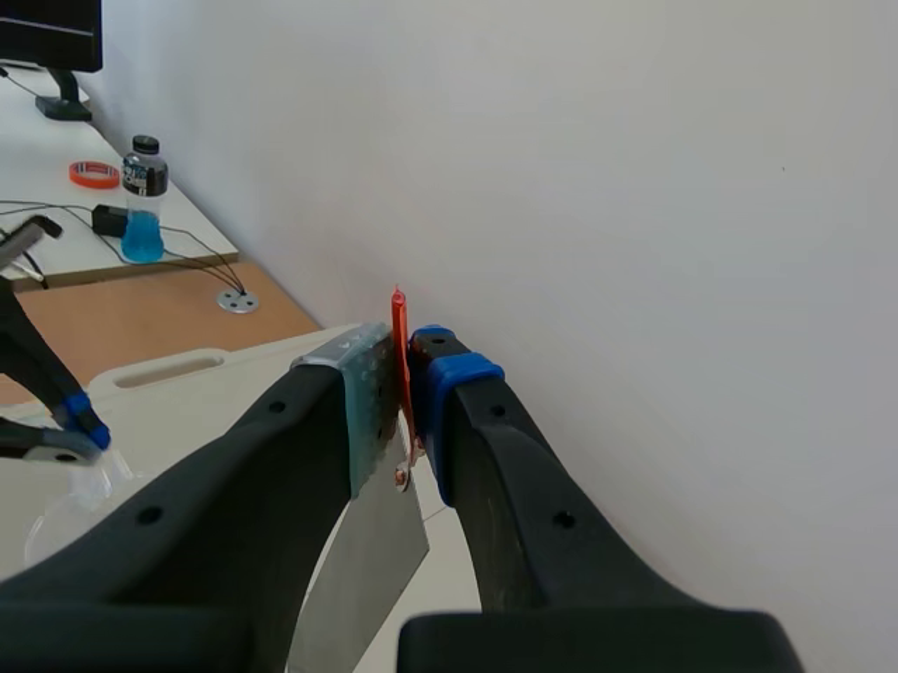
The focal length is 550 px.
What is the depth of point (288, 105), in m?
0.949
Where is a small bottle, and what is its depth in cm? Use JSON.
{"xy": [145, 168], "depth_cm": 90.9}
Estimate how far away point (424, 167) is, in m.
0.784
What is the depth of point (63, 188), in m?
1.100
